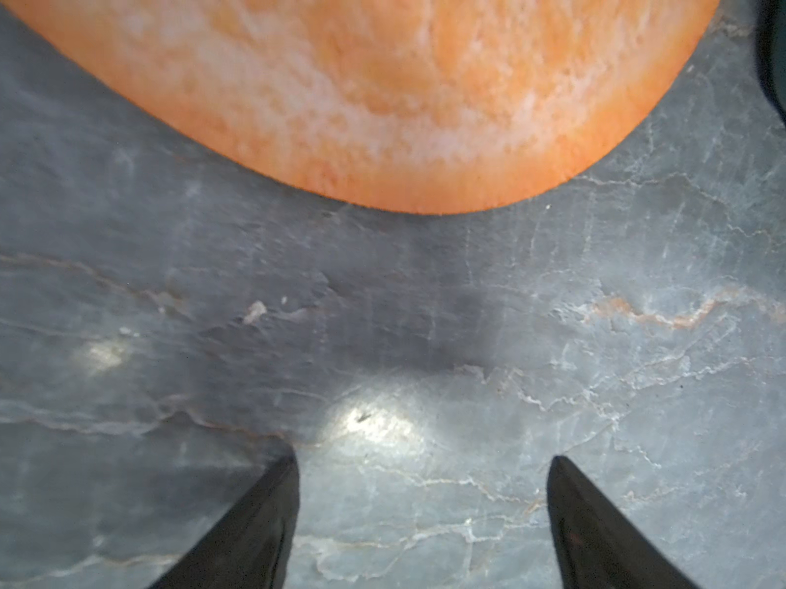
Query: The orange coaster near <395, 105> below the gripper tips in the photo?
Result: no
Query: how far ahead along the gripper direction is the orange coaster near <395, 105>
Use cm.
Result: 2.4
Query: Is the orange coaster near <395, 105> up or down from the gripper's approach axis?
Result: up
